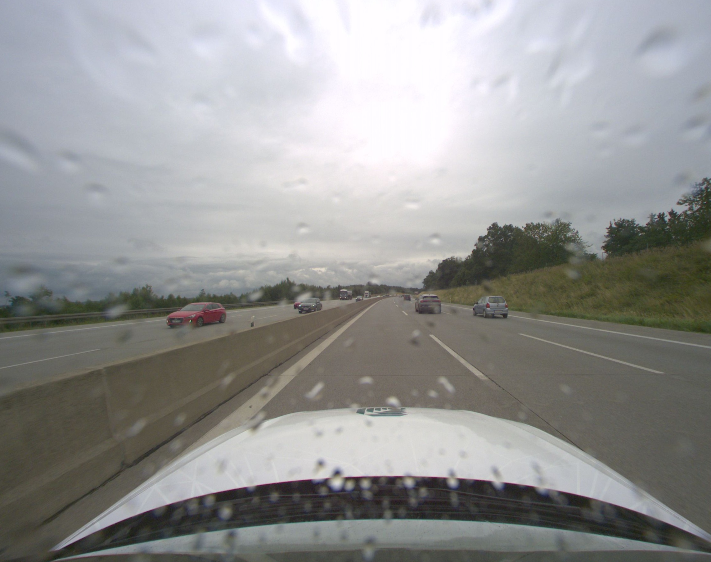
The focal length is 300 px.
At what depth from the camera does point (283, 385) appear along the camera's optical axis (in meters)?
5.18

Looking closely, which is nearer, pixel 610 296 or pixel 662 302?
pixel 662 302

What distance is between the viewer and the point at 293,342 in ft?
26.5

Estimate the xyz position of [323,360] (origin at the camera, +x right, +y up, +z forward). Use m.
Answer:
(-0.73, -1.86, 7.10)

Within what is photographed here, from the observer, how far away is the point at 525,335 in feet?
34.7

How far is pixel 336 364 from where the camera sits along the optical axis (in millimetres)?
6542

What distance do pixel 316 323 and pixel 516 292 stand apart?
36667 mm

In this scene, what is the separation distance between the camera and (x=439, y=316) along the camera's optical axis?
68.5 feet

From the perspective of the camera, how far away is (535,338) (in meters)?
9.90

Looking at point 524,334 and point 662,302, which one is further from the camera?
point 662,302

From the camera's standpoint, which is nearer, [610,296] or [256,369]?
[256,369]

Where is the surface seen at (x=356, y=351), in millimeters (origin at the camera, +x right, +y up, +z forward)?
(61, -1910, 8245)

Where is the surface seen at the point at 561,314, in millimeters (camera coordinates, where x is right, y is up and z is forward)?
(14986, -2396, 20663)

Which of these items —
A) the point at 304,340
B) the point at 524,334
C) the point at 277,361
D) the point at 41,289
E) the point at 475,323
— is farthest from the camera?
the point at 41,289

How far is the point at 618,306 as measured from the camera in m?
19.7

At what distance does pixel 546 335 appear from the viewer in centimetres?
1041

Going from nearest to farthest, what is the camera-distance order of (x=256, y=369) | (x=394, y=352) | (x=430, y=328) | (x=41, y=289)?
(x=256, y=369) < (x=394, y=352) < (x=430, y=328) < (x=41, y=289)

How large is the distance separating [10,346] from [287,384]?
1449 centimetres

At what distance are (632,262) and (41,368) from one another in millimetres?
33448

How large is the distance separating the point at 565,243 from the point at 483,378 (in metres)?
65.3

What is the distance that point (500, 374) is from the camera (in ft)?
18.1

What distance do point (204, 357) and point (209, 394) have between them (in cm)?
49

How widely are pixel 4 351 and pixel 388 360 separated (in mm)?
13875
